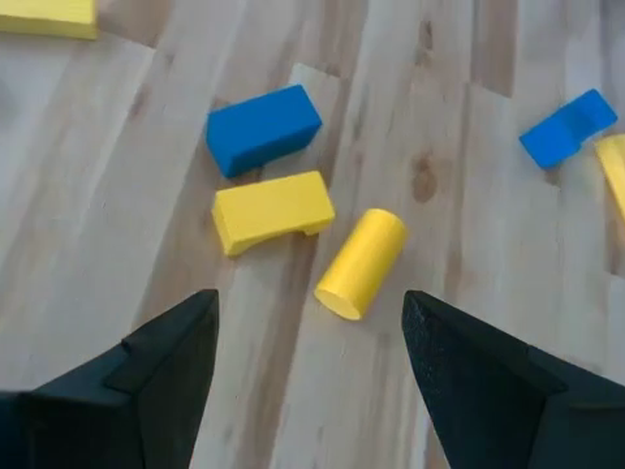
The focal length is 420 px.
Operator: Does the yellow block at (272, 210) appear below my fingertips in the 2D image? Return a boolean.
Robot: False.
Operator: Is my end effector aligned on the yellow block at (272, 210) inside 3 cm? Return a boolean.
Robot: True
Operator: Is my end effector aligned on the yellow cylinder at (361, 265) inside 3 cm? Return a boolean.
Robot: False
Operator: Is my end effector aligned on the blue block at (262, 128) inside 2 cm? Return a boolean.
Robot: False
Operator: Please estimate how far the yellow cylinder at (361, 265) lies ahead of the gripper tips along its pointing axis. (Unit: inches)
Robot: About 4.5 in.
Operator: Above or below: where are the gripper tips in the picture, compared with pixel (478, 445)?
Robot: Above.
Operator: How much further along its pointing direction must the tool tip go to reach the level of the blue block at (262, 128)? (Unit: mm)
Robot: About 145 mm.
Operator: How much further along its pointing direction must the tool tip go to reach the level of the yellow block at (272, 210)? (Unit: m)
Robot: About 0.119 m.
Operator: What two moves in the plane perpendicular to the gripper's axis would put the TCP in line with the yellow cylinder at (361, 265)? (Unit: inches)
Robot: Right by 1.3 in; down by 1.5 in.
